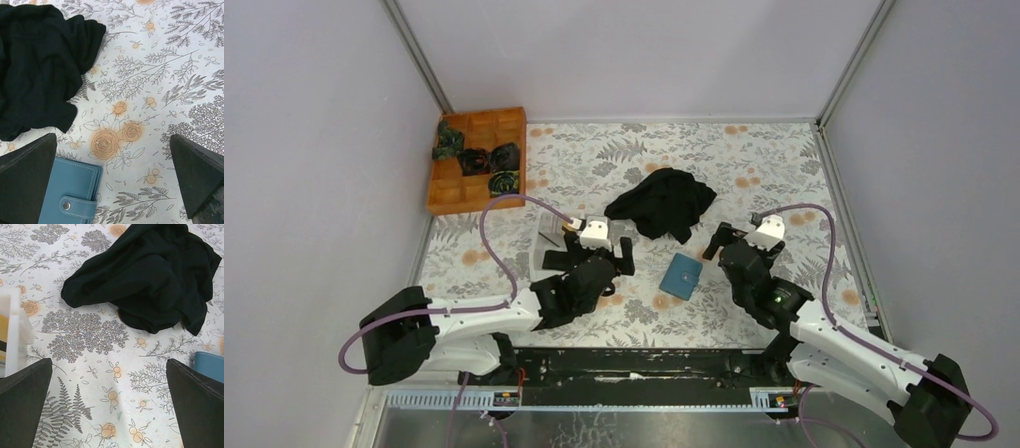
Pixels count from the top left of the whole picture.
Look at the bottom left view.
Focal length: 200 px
how far from the white tray at x=15, y=334 are the gripper tips right now
Use inches. Roughly is fine. Reply in plain English. Estimated at 5 in.
How far into the scene is the card holder at x=219, y=369, counting from the camera (inches)? Roughly is fine. Reply in plain English. Estimated at 11 in.
Sideways adjustment for the card holder at x=219, y=369 (inches)? Roughly is fine. Reply in plain English. 6 in to the right, more or less.
